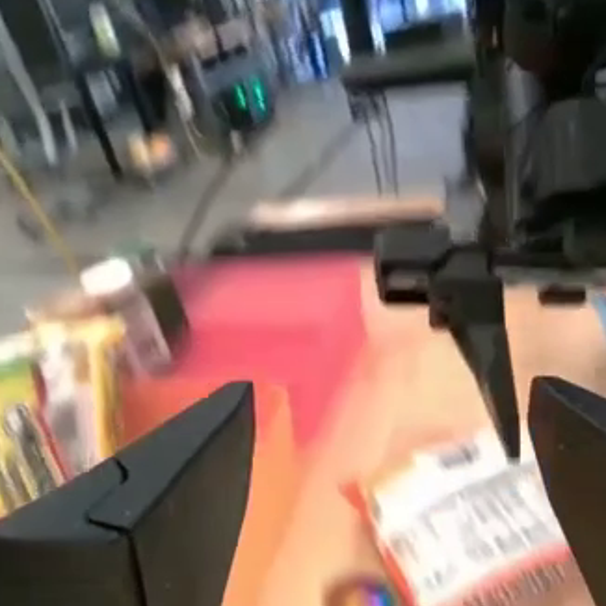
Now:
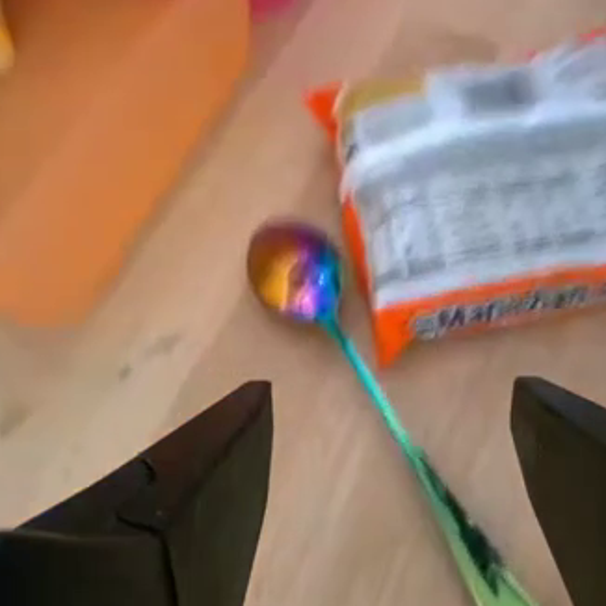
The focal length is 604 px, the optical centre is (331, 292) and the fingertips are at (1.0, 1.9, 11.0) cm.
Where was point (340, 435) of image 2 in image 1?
out of view
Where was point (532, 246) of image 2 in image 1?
[512, 546]
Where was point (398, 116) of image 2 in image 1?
[403, 484]
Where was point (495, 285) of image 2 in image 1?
[498, 573]
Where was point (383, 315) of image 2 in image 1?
out of view
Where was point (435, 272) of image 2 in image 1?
[454, 576]
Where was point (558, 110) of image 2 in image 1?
[497, 460]
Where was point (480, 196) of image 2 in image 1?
[468, 521]
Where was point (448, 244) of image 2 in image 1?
[458, 556]
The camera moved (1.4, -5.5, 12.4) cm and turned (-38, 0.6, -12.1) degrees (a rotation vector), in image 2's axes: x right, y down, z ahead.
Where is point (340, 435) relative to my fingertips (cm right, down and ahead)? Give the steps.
Match in image 1: out of view, so can't triangulate
Depth: about 21.0 cm
Right of the camera = (x - centre x) * depth / focal length = (340 - 331) * 21.0 / 604 = 0.3 cm
Down from the camera = (y - centre y) * depth / focal length = (435 - 292) * 21.0 / 604 = 5.0 cm
Offset = (right, down, depth) - fingertips = (0.3, 5.0, 21.0) - (1.0, 1.9, 11.0) = (-0.7, 3.1, 10.0) cm
If I closed now, would that point be between the fingertips? no
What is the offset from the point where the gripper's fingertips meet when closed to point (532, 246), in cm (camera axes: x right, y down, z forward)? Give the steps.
Match in image 1: (512, 546)
Lens distortion: small
Corrected for the turn = (512, 546) rotated by (38, -0.6, 12.1) degrees = (482, 161)
Parallax in y = 161 - 246 = -85 px
Pixels from centre = 161 - 292 = -131 px
Depth = (focal length * move down - pixels from centre * move ahead) / parallax = (604 * (-5.5) - (-131) * 12.4) / (-85) = (-3322 - (-1624.4)) / (-85) = -1697.6 / (-85) = 20.0 cm
Right of the camera = (x - centre x) * depth / focal length = (532 - 331) * 20.0 / 604 = 6.7 cm
Down from the camera = (y - centre y) * depth / focal length = (246 - 292) * 20.0 / 604 = -1.5 cm
Offset = (right, down, depth) - fingertips = (6.7, -1.5, 20.0) - (1.0, 1.9, 11.0) = (5.7, -3.4, 9.0) cm
If I closed now, would that point be between the fingertips? no
